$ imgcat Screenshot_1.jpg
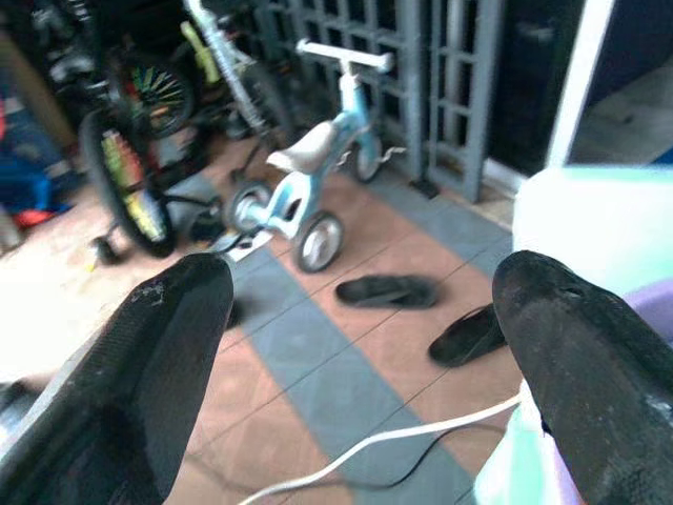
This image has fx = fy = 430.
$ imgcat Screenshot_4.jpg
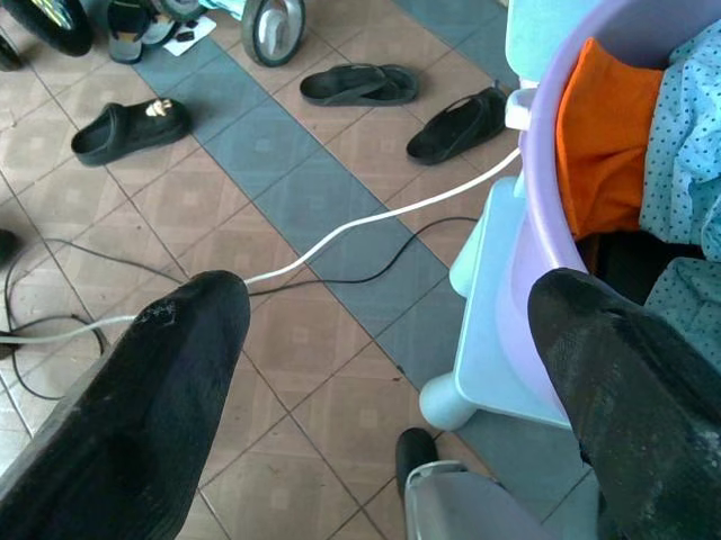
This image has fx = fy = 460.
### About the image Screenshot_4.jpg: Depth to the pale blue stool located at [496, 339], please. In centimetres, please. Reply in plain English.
The depth is 51.5 centimetres.

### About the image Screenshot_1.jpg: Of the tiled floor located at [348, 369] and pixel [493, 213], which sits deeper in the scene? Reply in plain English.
I'd go with pixel [493, 213].

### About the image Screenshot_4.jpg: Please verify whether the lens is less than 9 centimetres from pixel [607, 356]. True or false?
True

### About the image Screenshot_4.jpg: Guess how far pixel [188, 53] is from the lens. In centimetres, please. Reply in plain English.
I'd estimate 106.3 centimetres.

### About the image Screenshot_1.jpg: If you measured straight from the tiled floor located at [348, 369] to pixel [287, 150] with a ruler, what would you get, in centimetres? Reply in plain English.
I get 57.7 centimetres.

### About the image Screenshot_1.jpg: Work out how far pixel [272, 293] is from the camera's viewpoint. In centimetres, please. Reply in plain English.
113.0 centimetres or so.

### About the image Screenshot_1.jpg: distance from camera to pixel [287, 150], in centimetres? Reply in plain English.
About 112.2 centimetres from the camera.

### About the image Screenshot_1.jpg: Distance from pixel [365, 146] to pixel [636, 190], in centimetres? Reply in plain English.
Best guess: 99.6 centimetres.

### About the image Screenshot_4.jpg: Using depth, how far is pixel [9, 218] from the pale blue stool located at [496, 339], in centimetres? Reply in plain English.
roughly 103.0 centimetres

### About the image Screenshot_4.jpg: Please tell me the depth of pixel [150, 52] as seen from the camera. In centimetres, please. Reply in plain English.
About 107.0 centimetres.

